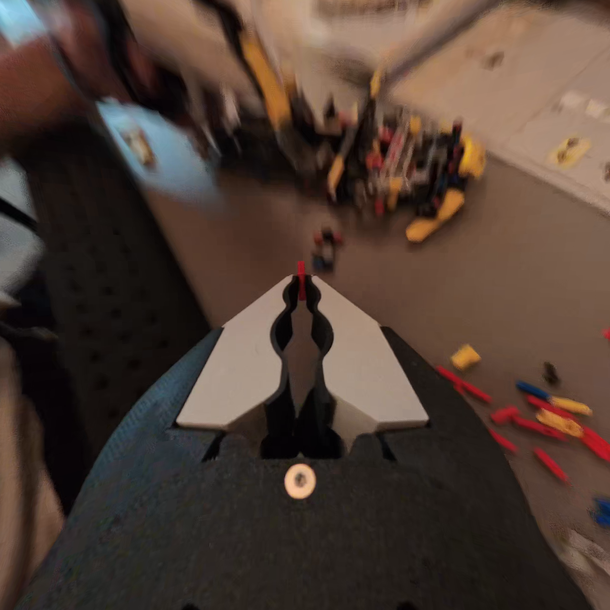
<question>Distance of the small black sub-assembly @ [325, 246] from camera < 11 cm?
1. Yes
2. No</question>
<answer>2.</answer>
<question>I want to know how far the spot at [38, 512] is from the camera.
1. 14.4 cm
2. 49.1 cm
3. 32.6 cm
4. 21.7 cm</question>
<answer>4.</answer>
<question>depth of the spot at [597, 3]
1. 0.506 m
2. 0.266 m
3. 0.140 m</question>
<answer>2.</answer>
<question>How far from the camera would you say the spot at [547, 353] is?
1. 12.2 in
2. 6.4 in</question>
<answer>2.</answer>
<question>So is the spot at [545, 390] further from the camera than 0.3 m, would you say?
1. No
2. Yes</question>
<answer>1.</answer>
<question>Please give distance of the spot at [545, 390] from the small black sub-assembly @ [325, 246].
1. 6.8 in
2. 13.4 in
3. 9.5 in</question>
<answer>1.</answer>
